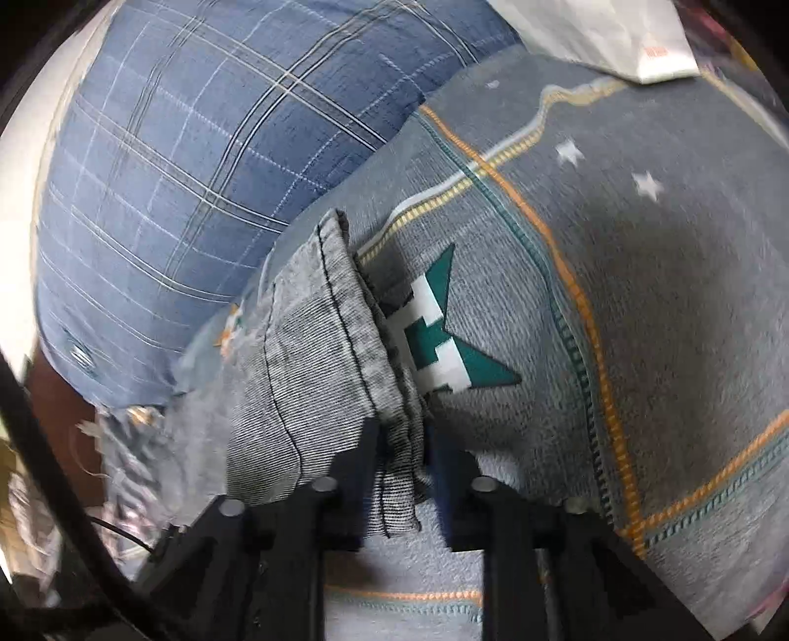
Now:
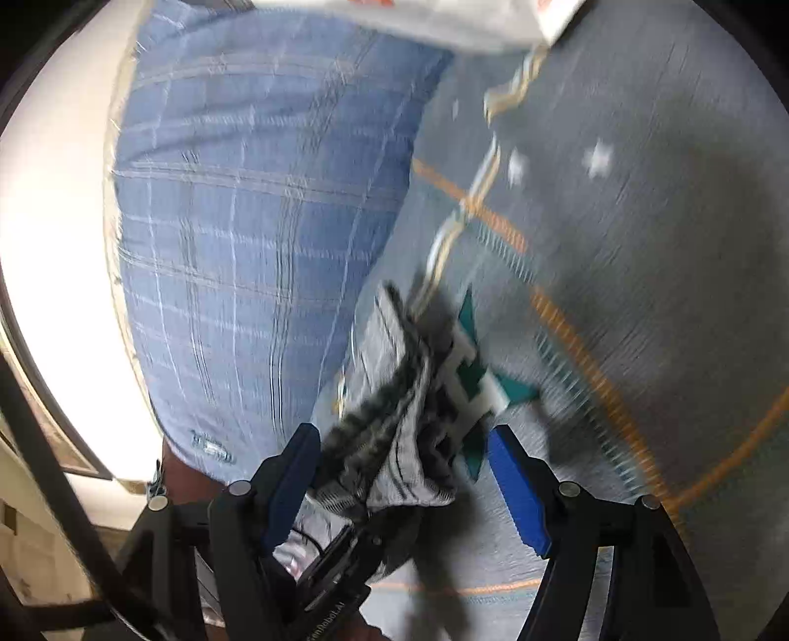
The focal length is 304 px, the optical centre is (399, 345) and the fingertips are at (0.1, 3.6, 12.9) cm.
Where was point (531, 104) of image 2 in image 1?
[595, 112]
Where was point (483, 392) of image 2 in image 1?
[440, 362]
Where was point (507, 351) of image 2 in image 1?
[487, 323]
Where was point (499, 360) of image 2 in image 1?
[472, 330]
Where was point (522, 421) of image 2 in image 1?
[486, 407]
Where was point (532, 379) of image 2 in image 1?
[513, 361]
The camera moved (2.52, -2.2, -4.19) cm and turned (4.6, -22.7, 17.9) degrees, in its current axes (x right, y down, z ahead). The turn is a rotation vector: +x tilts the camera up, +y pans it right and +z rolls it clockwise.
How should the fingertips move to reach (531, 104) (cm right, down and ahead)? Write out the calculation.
Match in image 1: (595, 112)
Lens distortion: too large to triangulate
Depth by eye ≈ 11.2 cm
Right of the camera ≈ 7.1 cm
Down from the camera ≈ -12.9 cm
From the fingertips = (right, down, depth) - fingertips = (7.1, -12.9, 11.2) - (0.1, 3.6, 12.9) = (7.0, -16.5, -1.7) cm
If I closed now, would that point be between the fingertips? no
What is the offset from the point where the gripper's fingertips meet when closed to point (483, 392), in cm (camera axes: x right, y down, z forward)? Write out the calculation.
Match in image 1: (440, 362)
Lens distortion: small
With the camera's turn undone = (440, 362) rotated by (-4.6, 22.7, -17.9) degrees = (584, 354)
Disparity in x = 584 - 483 = 101 px
Pixels from centre = 584 - 399 = 185 px
Depth = (focal length × move right - pixels from centre × move ahead) / disparity = (304 × 2.52 - 185 × (-4.19)) / 101 = (766.08 - (-775.15)) / 101 = 1541.23 / 101 = 15.3 cm
Right of the camera ≈ 4.4 cm
Down from the camera ≈ 2.4 cm
From the fingertips = (right, down, depth) - fingertips = (4.4, 2.4, 15.3) - (0.1, 3.6, 12.9) = (4.3, -1.2, 2.4) cm
If I closed now, would that point be between the fingertips? no
